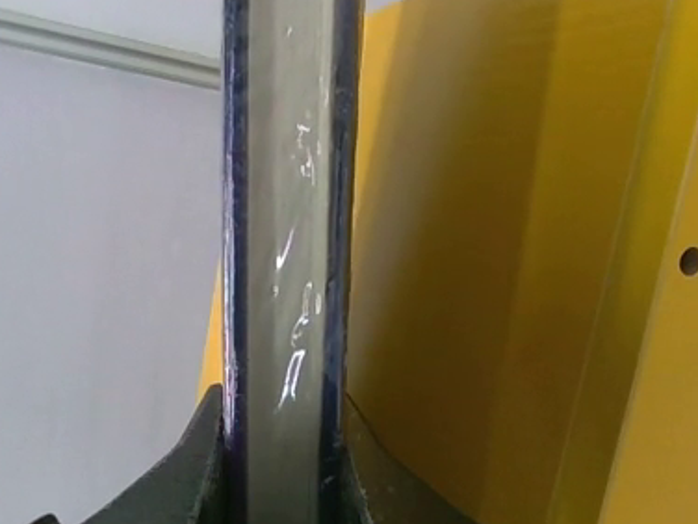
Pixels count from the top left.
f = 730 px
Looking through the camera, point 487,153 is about 17.0 centimetres away.
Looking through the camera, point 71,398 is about 81.3 centimetres away.
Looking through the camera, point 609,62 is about 14.0 centimetres away.
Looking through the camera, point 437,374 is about 16.9 centimetres away.
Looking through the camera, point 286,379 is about 9.8 centimetres away.
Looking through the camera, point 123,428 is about 83.8 centimetres away.
